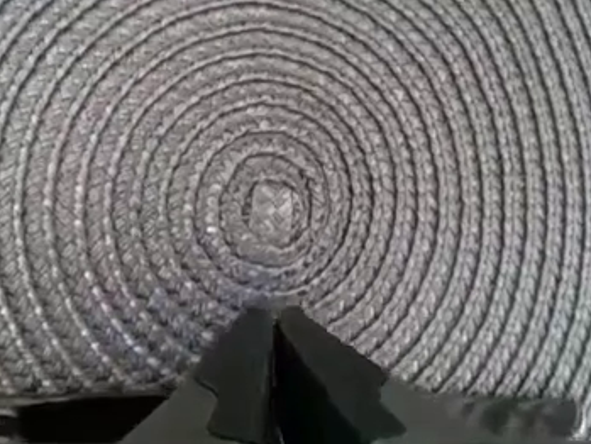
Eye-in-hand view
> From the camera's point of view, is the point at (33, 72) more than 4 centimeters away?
Yes.
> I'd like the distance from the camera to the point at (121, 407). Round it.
Roughly 11 centimeters.
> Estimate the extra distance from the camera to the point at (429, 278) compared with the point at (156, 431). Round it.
Roughly 7 centimeters.
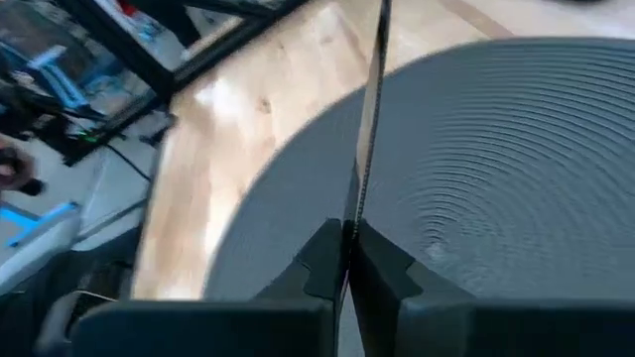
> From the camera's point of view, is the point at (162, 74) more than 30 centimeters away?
Yes.
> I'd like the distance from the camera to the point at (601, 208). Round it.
Roughly 16 centimeters.
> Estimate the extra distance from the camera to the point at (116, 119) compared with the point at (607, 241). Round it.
Roughly 47 centimeters.
